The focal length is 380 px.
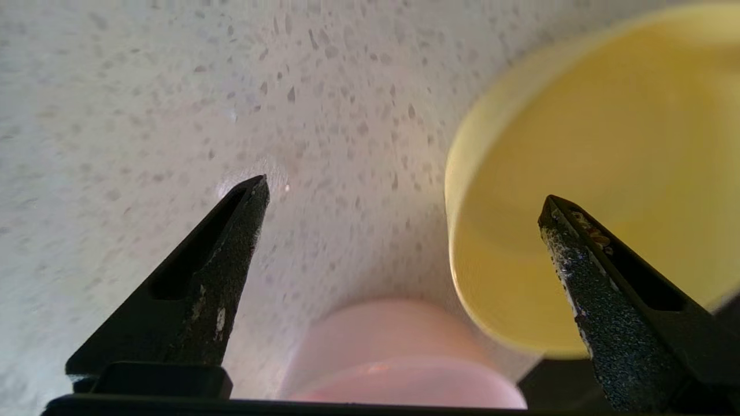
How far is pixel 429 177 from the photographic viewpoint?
6.24 inches

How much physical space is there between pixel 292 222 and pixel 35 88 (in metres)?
0.094

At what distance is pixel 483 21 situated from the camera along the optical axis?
13.4cm

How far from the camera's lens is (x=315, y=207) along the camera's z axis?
155 millimetres

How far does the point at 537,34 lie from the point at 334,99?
80 mm

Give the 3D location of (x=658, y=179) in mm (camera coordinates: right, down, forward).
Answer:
(129, -15, 167)

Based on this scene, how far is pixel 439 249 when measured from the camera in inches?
6.88

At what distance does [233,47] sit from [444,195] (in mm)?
96

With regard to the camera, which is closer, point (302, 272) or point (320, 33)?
point (320, 33)

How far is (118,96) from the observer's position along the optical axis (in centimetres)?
12.4

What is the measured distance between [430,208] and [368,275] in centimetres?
4.3

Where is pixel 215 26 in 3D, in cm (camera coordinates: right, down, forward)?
(-5.0, -6.1, 12.1)

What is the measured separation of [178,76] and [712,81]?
0.646 feet

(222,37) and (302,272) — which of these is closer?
(222,37)

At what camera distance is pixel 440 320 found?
0.578ft

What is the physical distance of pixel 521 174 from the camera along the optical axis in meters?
0.159

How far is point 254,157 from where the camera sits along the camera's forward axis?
5.57 inches

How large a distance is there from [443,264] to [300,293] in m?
0.068

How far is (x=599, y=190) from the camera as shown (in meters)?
0.167

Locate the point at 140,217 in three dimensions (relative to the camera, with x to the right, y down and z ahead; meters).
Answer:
(-0.089, 0.002, 0.144)
